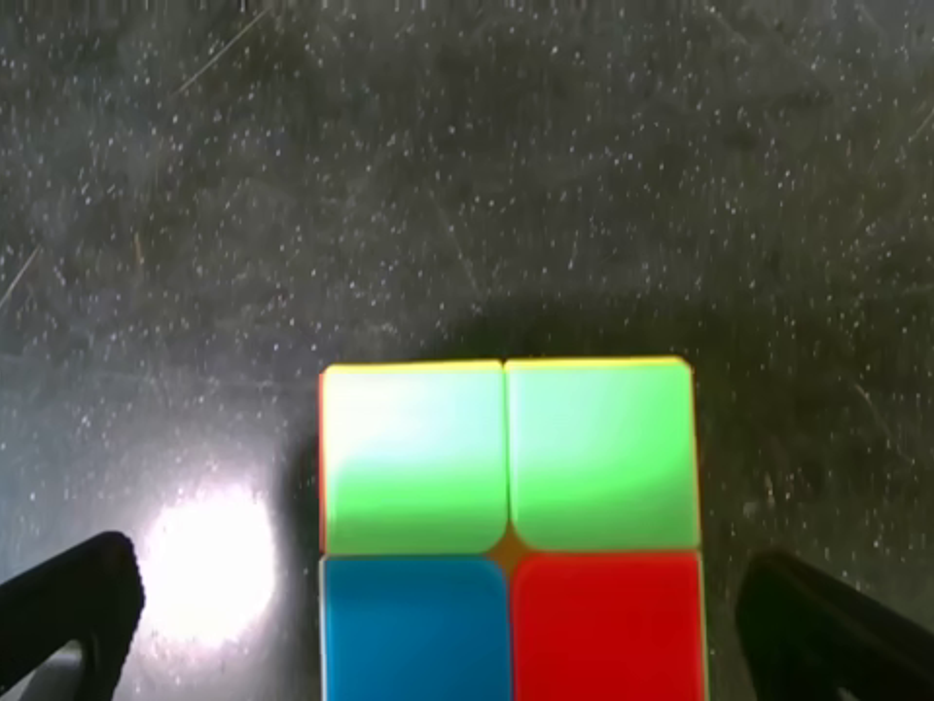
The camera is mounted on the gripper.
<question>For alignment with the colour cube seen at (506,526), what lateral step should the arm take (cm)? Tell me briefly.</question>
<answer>Should be 0.8 cm to the right.</answer>
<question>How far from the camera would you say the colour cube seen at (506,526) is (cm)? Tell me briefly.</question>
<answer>I'd estimate 8.1 cm.</answer>
